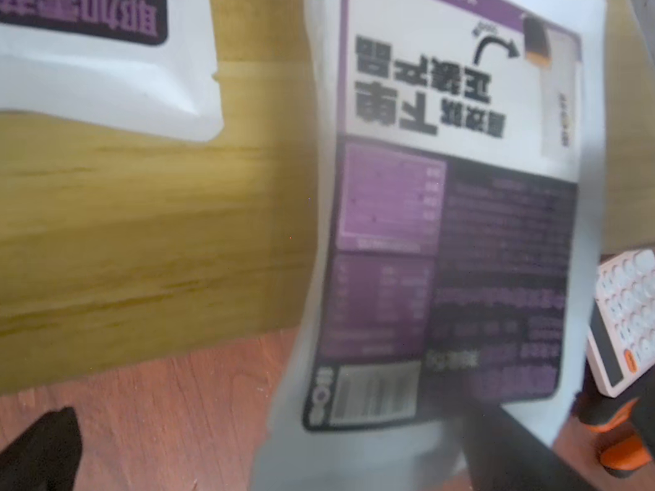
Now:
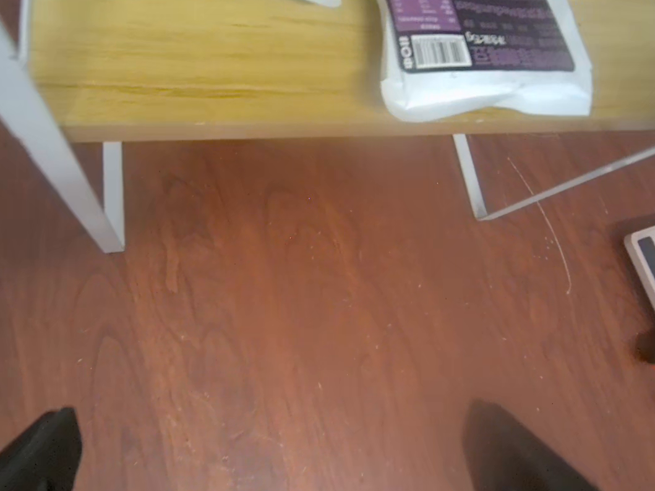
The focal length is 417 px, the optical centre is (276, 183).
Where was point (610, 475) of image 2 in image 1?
out of view
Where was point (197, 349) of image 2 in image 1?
hidden
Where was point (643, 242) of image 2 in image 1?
hidden
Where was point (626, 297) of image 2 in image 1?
hidden
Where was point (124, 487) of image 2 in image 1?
out of view
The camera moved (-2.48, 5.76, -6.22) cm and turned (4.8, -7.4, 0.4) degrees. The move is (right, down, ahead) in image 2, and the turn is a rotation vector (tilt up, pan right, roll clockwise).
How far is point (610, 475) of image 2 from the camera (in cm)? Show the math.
In image 1: out of view, so can't triangulate
Depth: about 30.2 cm
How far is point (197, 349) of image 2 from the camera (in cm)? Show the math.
In image 1: hidden, so can't triangulate
Depth: about 26.2 cm
